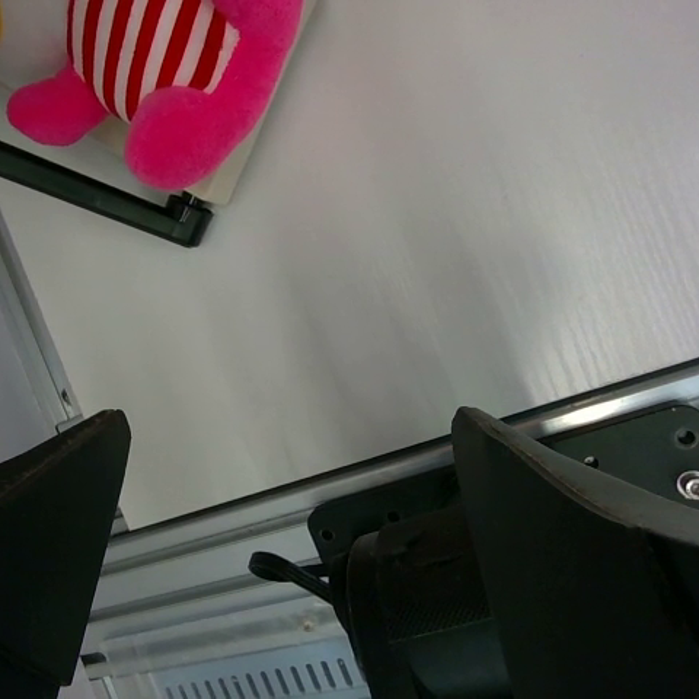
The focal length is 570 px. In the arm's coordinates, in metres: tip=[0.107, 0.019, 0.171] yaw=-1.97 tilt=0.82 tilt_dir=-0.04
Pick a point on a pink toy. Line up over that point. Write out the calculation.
Pink toy: pixel (187, 69)
Spot straight below the gripper: (398, 352)
Gap right in the picture ≈ -0.070 m
Gap up in the picture ≈ 0.121 m
Picture right, in the arm's axes = (cos(yaw), sin(yaw)) = (cos(-1.97), sin(-1.97)) = (-0.389, -0.921)
Picture up, in the arm's axes = (-sin(yaw), cos(yaw)) = (0.921, -0.389)
Move = gap right × picture right + gap up × picture up = -0.070 × (-0.389, -0.921) + 0.121 × (0.921, -0.389) = (0.139, 0.017) m
Target = tip + move = (0.107, 0.019) + (0.139, 0.017) = (0.246, 0.036) m
Length of the move = √(0.139² + 0.017²) = 0.140 m
Lined up before the move (within 0.02 m)? 0.140 ≥ 0.02, so no
